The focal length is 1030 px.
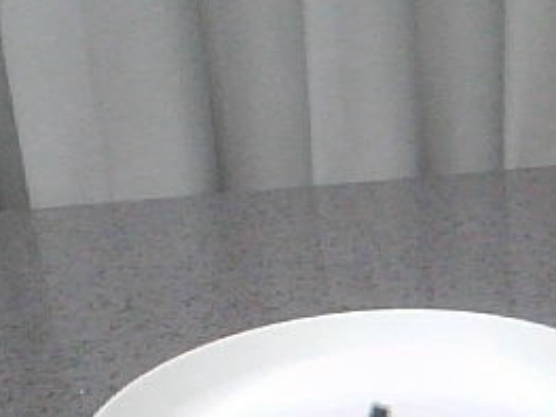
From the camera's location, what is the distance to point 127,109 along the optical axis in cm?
72.3

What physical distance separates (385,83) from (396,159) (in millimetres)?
54

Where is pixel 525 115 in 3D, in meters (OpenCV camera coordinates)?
(0.172, -0.065, 0.714)

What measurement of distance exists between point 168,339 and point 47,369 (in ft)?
0.180

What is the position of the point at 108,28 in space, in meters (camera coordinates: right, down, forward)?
(-0.111, -0.118, 0.708)

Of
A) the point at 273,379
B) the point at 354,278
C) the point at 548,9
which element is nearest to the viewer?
the point at 273,379

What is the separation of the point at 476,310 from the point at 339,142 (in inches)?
10.79

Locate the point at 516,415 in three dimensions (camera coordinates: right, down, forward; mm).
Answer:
(85, 74, 359)

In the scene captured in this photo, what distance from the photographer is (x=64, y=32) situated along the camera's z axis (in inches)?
27.88

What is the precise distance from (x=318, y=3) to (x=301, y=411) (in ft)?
1.244

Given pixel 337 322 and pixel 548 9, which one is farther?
pixel 548 9

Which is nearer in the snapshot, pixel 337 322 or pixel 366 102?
pixel 337 322

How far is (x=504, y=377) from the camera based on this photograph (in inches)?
15.04

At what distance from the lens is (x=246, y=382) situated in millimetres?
401

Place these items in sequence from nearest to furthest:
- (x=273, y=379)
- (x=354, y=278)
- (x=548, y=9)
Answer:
1. (x=273, y=379)
2. (x=354, y=278)
3. (x=548, y=9)

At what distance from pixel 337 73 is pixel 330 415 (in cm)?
37.4

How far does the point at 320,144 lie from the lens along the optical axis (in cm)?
72.6

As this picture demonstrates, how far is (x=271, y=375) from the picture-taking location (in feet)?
1.330

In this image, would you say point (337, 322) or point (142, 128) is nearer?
point (337, 322)

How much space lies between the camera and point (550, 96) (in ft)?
2.331

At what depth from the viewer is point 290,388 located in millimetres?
401

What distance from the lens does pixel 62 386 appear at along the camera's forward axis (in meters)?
0.437

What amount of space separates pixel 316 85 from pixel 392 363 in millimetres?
338
